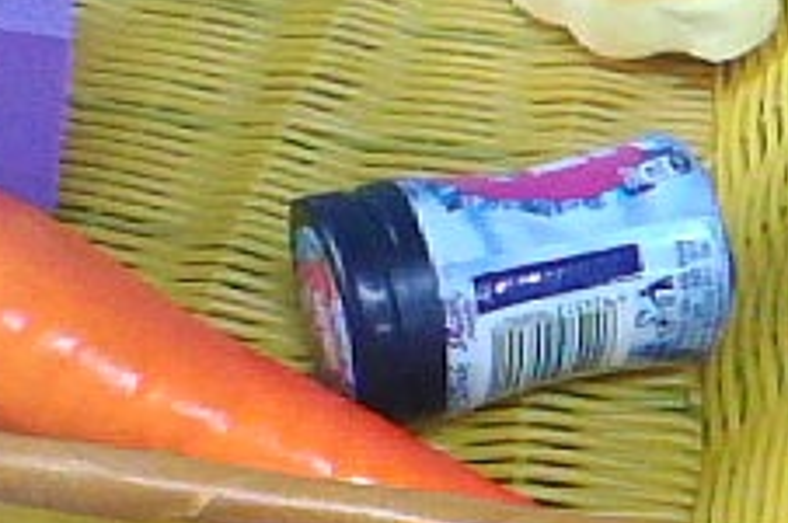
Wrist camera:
**Question:** How long is the small can at [458, 291] physically? Use a full sentence.
**Answer:** The true length of the small can at [458, 291], not its pixel size, is 3.3 inches.

**Question:** Does the small can at [458, 291] have a width larger than 4 inches? Yes or no?
**Answer:** No.

**Question:** What is the depth value of the small can at [458, 291]? Use a full sentence.
**Answer:** Along the camera's viewing axis, the small can at [458, 291] is 12.7 inches out.

